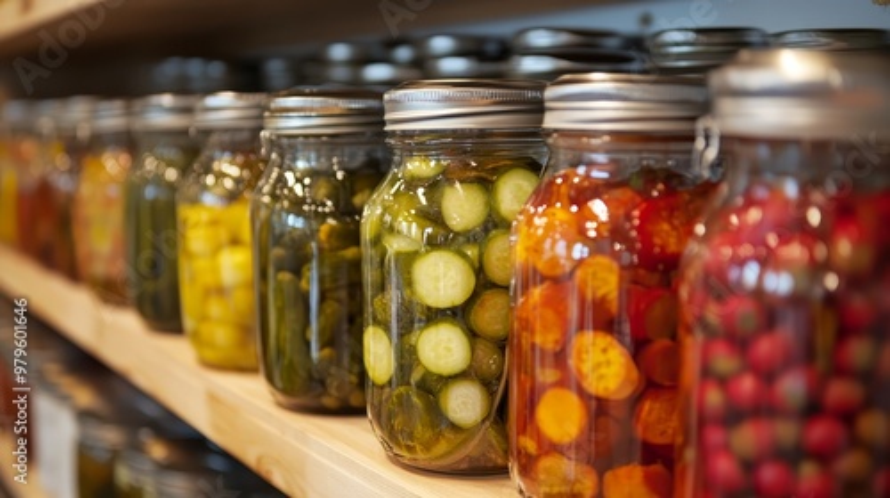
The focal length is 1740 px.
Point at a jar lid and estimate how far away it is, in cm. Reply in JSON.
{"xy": [625, 102], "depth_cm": 70.9}
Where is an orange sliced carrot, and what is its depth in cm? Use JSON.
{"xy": [604, 365], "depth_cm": 72.4}
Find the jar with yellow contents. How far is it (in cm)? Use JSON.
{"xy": [219, 232], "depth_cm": 112.0}
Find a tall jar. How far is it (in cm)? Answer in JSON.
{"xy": [447, 269], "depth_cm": 82.5}
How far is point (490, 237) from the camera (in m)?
0.825
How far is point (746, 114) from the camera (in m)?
0.634
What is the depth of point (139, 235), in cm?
129.9
